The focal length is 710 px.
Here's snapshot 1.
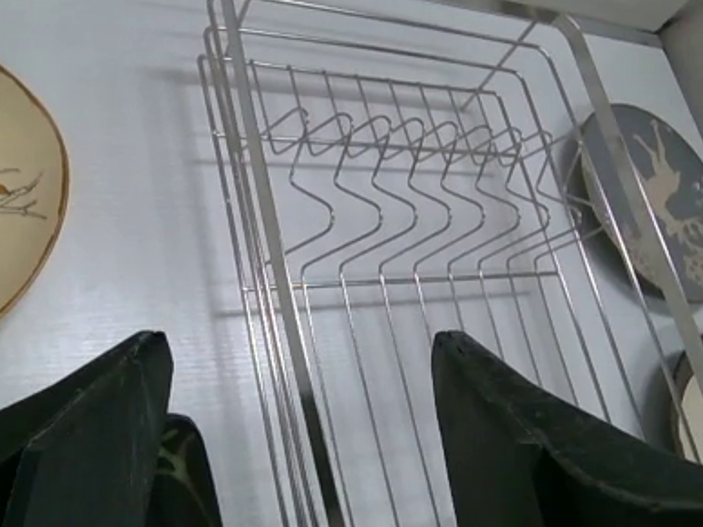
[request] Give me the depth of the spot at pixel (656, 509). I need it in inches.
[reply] It's roughly 2.0 inches from the lens.
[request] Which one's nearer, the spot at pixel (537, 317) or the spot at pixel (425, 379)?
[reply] That would be the spot at pixel (425, 379).
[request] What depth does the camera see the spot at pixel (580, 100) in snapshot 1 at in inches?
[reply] Approximately 28.6 inches.
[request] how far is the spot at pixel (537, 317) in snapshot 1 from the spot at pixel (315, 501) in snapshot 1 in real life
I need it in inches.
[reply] Straight line: 9.9 inches.
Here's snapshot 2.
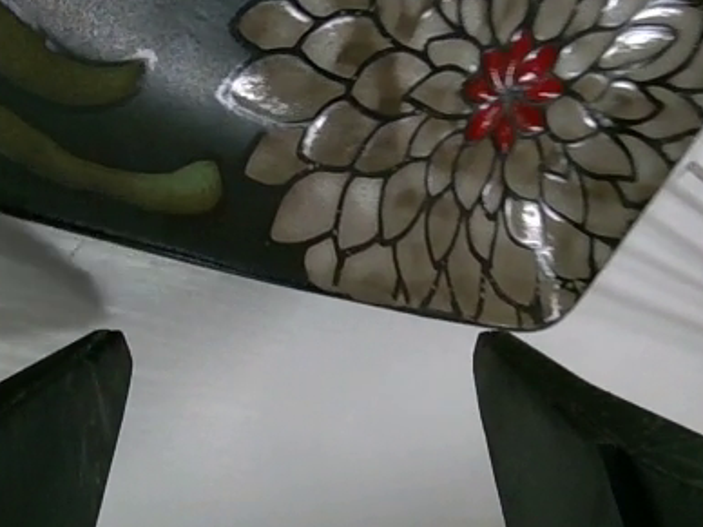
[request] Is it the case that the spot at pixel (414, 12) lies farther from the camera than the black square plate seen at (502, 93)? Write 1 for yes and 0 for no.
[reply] 0
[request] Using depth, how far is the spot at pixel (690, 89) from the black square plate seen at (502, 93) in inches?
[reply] Approximately 2.1 inches.
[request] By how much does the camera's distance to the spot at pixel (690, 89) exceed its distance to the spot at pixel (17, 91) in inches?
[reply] My estimate is 3.3 inches.
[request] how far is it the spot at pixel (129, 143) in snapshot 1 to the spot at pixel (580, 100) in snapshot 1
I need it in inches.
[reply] About 18.7 inches apart.
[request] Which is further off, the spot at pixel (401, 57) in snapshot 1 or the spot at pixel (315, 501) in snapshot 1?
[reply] The spot at pixel (401, 57) in snapshot 1.
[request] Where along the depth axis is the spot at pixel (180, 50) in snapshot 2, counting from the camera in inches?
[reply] Close to 4.6 inches.
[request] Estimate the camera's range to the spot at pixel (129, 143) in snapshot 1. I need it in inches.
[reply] Somewhere near 17.7 inches.
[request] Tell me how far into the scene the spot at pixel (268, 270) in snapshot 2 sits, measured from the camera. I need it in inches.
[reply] Around 5.5 inches.
